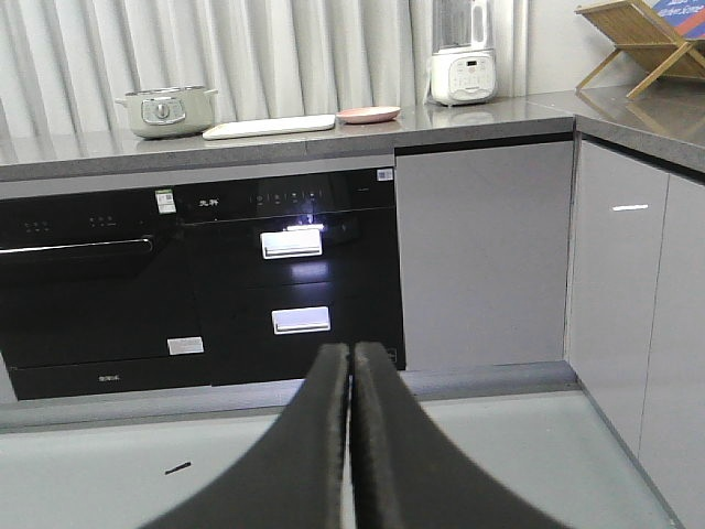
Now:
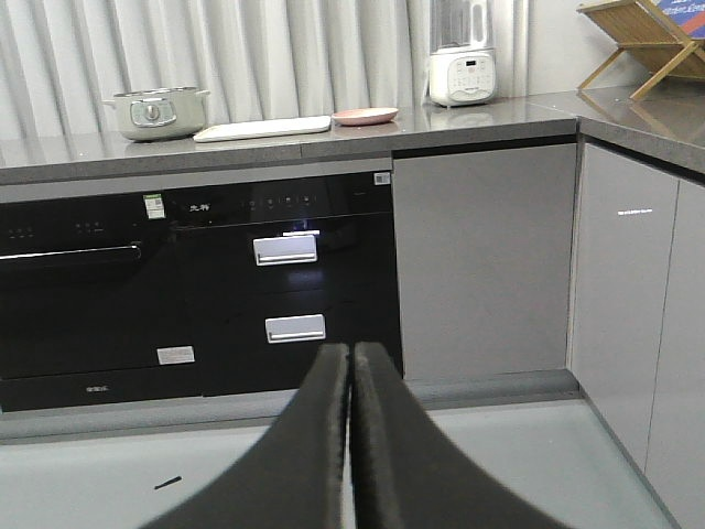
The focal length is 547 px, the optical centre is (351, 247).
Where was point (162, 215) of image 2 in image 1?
[173, 209]
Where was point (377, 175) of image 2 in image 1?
[380, 172]
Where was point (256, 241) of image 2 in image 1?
[263, 235]
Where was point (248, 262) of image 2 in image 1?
[255, 256]
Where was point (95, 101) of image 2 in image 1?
[105, 101]
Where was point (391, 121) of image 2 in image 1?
[394, 120]
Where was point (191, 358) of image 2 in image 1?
[200, 349]
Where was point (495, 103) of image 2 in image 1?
[495, 102]
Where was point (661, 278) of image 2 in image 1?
[652, 269]
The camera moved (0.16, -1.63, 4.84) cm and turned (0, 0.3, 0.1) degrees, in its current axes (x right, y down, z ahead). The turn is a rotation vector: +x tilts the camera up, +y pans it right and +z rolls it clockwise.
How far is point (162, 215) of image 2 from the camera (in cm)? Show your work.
In image 1: (173, 209)
Lens distortion: small
Without the rotation = (173, 209) rotated by (0, -0.3, -0.1) degrees = (170, 209)
Parallax in x = 170 - 162 = 8 px, too small to triangulate
Depth ~ 142.6 cm
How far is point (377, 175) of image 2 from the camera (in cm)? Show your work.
In image 1: (380, 172)
Lens distortion: small
Without the rotation = (380, 172) rotated by (0, -0.3, -0.1) degrees = (377, 172)
Parallax in y = 172 - 175 = -3 px, too small to triangulate
Depth ~ 139.7 cm
